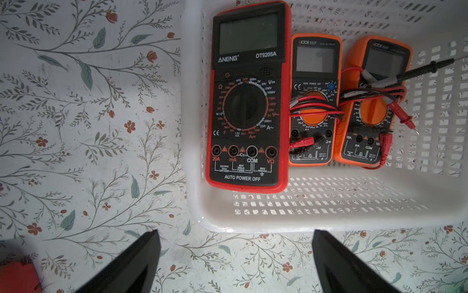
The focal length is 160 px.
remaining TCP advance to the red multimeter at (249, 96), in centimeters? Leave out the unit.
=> 10.9
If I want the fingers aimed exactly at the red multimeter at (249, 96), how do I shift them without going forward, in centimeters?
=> 1.6 to the right, then 5.5 up
